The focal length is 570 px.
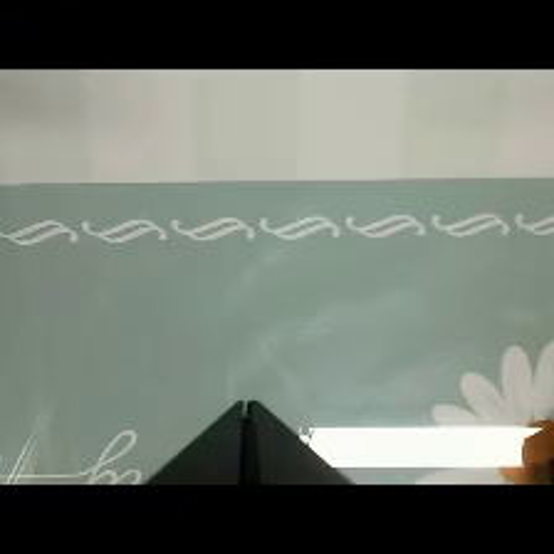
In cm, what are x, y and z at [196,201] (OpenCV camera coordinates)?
(-1.9, -4.5, 24.0)

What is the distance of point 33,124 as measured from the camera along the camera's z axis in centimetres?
22.5

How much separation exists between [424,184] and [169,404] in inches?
6.04

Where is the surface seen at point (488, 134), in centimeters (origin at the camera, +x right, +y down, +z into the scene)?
(10.2, -7.2, 23.5)

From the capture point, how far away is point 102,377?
267 mm

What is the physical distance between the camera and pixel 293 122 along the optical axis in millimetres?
229

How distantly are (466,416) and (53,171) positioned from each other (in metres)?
0.222

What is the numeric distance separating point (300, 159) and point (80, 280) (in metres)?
0.108

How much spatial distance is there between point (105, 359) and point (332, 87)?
15.4 cm

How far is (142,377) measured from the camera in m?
0.267

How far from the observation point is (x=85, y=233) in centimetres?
24.2

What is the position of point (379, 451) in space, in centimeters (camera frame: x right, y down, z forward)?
(7.0, 7.3, 28.7)

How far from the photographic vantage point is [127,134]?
22.8 centimetres

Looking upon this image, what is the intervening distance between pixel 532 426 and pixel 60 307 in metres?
0.233

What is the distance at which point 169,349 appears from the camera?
263 mm

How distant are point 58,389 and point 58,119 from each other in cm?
12.2

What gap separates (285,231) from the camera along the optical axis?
0.806 feet

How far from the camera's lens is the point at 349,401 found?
27.7 centimetres
